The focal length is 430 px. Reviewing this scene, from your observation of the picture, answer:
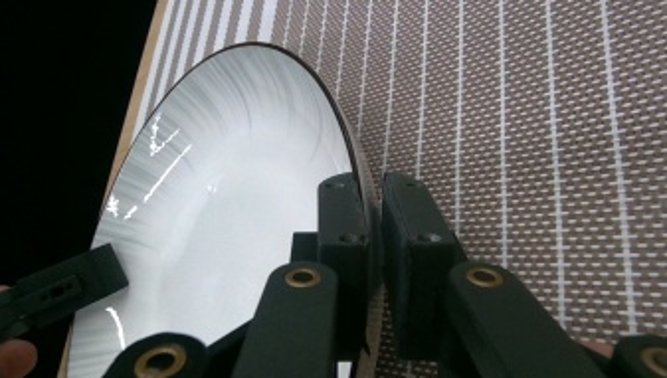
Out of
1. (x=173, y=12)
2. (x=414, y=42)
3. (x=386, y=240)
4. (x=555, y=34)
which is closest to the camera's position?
(x=386, y=240)

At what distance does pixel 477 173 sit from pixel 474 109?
0.064 ft

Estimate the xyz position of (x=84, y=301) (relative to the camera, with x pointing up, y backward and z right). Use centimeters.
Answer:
(-5.1, -19.3, -11.2)

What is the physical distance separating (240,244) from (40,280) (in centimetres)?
9.2

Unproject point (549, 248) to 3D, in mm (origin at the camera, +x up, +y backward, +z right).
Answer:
(-14, -99, 50)

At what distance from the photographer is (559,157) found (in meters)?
0.103

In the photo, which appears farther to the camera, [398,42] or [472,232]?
[398,42]

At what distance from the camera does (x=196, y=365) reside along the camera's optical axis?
0.054m

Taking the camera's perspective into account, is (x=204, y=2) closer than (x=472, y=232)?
No

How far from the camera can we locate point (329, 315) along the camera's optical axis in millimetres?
60

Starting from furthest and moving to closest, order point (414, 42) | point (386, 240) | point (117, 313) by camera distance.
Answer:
point (117, 313) > point (414, 42) > point (386, 240)

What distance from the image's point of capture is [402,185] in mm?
95

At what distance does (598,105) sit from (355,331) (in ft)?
0.253

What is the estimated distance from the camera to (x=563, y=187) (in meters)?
0.101

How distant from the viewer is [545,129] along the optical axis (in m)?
0.107

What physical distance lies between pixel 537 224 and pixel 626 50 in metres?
0.045

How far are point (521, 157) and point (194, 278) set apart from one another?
0.143 m

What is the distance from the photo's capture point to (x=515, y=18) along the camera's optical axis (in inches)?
4.77

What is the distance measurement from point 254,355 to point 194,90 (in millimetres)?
156

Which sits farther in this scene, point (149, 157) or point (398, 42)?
point (149, 157)

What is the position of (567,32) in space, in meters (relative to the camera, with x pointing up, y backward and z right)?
(0.040, -0.110, 0.060)

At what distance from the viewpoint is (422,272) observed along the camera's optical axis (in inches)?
2.90

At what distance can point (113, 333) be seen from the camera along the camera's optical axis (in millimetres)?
199
